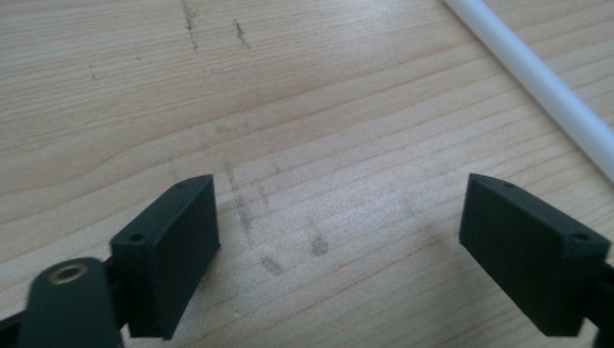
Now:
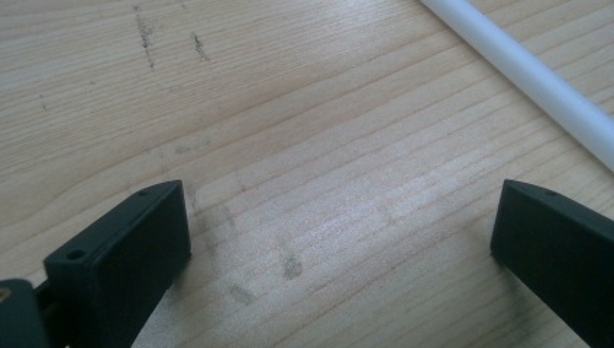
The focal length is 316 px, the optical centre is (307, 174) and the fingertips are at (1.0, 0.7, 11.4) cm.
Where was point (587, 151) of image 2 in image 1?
[595, 166]
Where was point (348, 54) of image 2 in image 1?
[380, 55]
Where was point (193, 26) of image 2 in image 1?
[235, 14]
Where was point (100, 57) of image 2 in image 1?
[147, 34]
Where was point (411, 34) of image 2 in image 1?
[441, 42]
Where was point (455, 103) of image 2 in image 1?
[476, 112]
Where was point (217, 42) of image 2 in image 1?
[258, 32]
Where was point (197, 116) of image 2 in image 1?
[237, 100]
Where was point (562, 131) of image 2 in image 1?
[574, 145]
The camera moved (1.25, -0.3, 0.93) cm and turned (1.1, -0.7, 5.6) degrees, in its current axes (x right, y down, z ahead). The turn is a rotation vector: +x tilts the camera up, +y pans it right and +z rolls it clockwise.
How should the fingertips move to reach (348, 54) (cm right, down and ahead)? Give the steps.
In image 1: (380, 55)
Lens distortion: small
With the camera's turn undone = (380, 55) rotated by (-1.1, 0.7, -5.6) degrees = (372, 55)
Shift in x = 372 - 348 = 24 px
Pixels from centre = 372 - 307 = 65 px
Depth = (focal length * move right - pixels from centre * move ahead) / shift = (316 * 1.25 - 65 * 0.93) / 24 = (395 - 60.45) / 24 = 334.55 / 24 = 13.9 cm
Right of the camera = (x - centre x) * depth / focal length = (348 - 307) * 13.9 / 316 = 1.8 cm
Down from the camera = (y - centre y) * depth / focal length = (54 - 174) * 13.9 / 316 = -5.3 cm
From the fingertips = (right, down, depth) - fingertips = (1.8, -5.3, 13.9) - (1.0, 0.7, 11.4) = (0.8, -6.0, 2.5) cm
Between the fingers? no
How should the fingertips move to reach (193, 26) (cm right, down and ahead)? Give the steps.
In image 1: (235, 14)
Lens distortion: small
With the camera's turn undone = (235, 14) rotated by (-1.1, 0.7, -5.6) degrees = (225, 29)
Shift in x = 225 - 193 = 32 px
Pixels from centre = 225 - 307 = -82 px
Depth = (focal length * move right - pixels from centre * move ahead) / shift = (316 * 1.25 - (-82) * 0.93) / 32 = (395 - (-76.26)) / 32 = 471.26 / 32 = 14.7 cm
Right of the camera = (x - centre x) * depth / focal length = (193 - 307) * 14.7 / 316 = -5.3 cm
Down from the camera = (y - centre y) * depth / focal length = (26 - 174) * 14.7 / 316 = -6.9 cm
From the fingertips = (right, down, depth) - fingertips = (-5.3, -6.9, 14.7) - (1.0, 0.7, 11.4) = (-6.3, -7.6, 3.3) cm
Between the fingers? no
